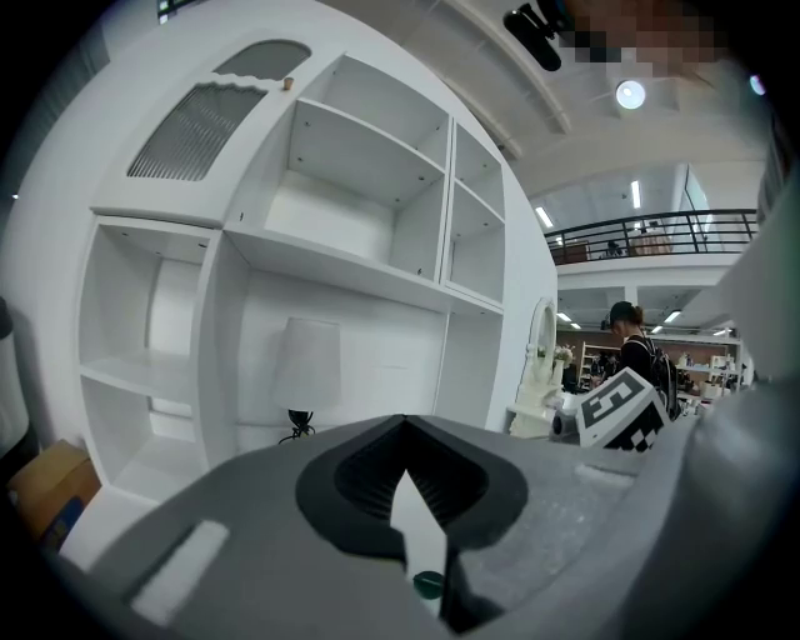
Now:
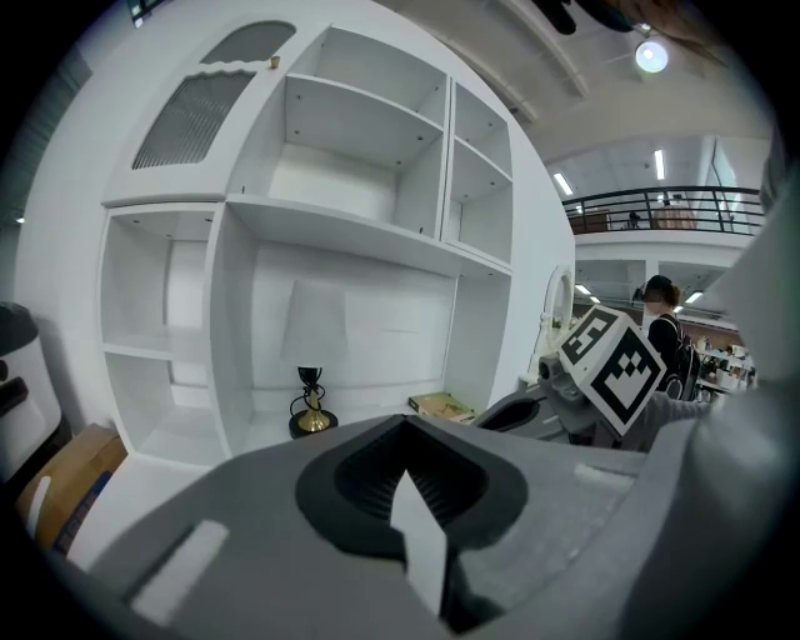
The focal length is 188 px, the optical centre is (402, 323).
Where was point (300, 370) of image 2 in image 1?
[291, 412]
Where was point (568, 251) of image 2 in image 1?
[551, 284]
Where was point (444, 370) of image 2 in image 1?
[434, 406]
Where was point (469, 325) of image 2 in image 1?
[460, 362]
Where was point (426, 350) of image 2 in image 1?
[417, 386]
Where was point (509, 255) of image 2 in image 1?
[501, 295]
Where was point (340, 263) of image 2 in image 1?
[334, 297]
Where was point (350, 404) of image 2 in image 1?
hidden
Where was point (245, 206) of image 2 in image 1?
[242, 236]
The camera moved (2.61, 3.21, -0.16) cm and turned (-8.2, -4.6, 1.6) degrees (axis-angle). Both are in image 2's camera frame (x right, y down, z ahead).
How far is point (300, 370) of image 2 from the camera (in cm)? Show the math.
Match in image 1: (291, 412)
Lens distortion: too large to triangulate
Estimated depth ~ 40.3 cm
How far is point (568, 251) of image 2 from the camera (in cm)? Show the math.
Match in image 1: (551, 284)
Lens distortion: too large to triangulate
Estimated depth ~ 134.5 cm
